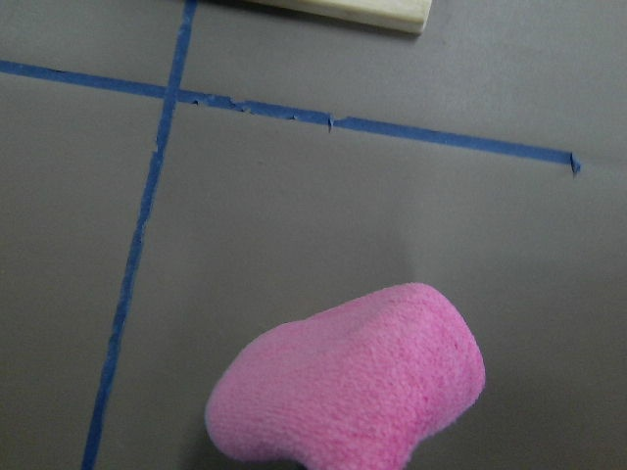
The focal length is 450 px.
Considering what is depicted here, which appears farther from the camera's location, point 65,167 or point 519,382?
point 65,167

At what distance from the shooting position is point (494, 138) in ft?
1.11

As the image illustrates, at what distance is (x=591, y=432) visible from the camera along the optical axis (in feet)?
1.04

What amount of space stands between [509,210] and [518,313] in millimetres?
76

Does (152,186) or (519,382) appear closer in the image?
(519,382)

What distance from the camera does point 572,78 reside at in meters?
0.34

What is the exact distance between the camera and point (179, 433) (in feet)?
1.08

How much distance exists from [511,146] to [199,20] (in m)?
0.26

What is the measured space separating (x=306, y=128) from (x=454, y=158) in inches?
4.47

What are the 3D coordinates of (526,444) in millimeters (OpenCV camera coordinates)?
(150, 149, 319)

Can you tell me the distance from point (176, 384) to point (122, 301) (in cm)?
7.4

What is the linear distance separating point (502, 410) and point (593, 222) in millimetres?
152

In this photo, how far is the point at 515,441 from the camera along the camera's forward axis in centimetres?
32.0

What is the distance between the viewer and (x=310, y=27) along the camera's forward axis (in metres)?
0.35

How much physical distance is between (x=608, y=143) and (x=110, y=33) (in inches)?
15.48

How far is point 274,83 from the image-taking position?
350 millimetres

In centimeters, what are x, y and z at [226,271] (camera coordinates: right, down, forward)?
(-6.6, 2.9, 33.9)

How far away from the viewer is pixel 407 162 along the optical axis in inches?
13.40

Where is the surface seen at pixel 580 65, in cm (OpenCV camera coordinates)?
(20.1, -12.8, 34.1)

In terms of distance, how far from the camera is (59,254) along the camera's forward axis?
0.34m

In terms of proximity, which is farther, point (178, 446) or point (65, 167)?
point (65, 167)
